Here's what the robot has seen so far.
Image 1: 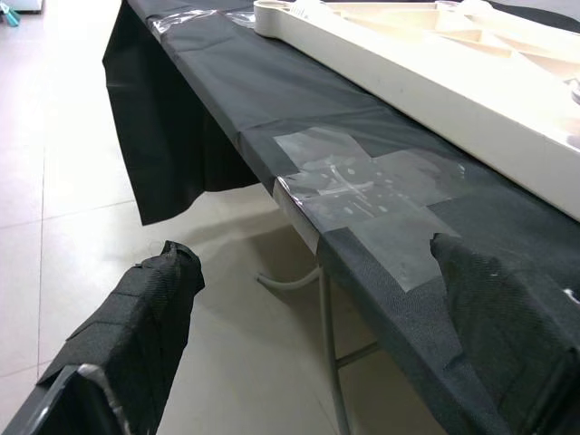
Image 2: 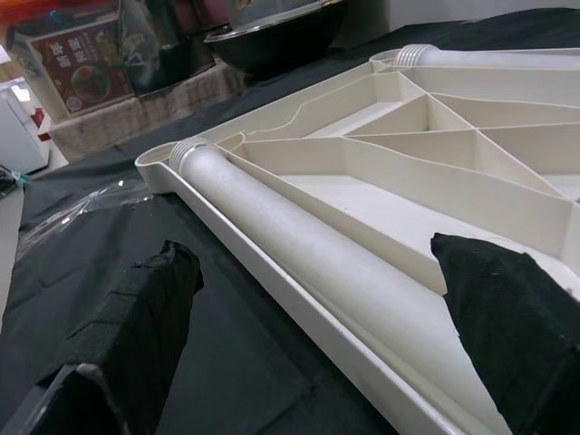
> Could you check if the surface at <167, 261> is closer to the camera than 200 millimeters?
Yes.
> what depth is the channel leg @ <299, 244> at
192 millimeters.
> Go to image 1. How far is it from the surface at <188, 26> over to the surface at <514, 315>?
531 millimeters.
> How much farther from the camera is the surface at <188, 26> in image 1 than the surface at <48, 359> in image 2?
263 millimeters.
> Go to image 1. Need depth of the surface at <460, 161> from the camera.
274 millimeters.
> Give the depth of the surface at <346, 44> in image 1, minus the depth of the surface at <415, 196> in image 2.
136 millimeters.
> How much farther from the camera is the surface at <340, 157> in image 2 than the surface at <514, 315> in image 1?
233 millimeters.
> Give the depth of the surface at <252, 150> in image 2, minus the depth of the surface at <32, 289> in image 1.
-609 millimeters.
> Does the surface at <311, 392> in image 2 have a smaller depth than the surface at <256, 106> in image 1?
Yes.
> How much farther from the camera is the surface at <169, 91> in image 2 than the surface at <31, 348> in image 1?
176 millimeters.
